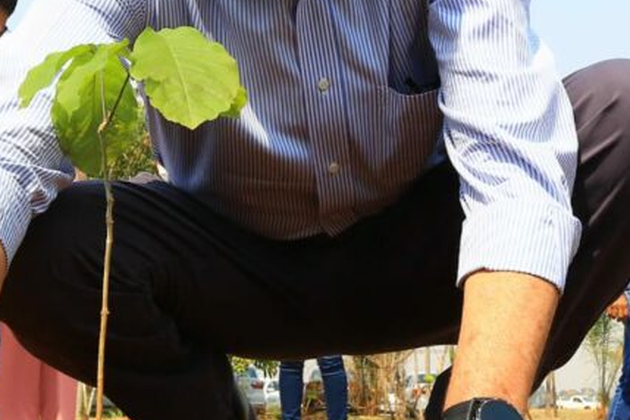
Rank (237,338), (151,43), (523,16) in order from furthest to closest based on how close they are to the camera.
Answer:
(237,338) → (523,16) → (151,43)

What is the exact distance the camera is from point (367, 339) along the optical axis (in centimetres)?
302

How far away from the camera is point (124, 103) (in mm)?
2066

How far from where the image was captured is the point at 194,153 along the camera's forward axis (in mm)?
2897

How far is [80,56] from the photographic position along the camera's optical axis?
199 centimetres

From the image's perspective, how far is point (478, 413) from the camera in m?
1.97

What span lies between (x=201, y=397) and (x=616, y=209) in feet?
2.97

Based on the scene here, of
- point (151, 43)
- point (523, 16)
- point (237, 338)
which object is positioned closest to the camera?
point (151, 43)

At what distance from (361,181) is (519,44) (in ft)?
1.60

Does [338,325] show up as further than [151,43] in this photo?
Yes

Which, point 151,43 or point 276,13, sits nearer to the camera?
point 151,43

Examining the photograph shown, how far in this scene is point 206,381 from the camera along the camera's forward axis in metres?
2.94

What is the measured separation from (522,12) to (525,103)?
22 centimetres

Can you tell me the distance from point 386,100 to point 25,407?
209 inches

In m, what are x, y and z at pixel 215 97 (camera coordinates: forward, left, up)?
(1.91, 0.13, 0.15)

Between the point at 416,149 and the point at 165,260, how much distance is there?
543 mm

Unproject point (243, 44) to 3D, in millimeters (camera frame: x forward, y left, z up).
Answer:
(2695, 136, 312)

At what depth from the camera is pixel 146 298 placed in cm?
282

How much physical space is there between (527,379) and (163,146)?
1145mm

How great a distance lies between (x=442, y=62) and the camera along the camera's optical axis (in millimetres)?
2557

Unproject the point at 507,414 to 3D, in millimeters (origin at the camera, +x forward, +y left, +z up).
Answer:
(1979, -261, -278)

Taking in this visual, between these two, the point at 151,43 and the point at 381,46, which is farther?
the point at 381,46

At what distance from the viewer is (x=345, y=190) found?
280 centimetres
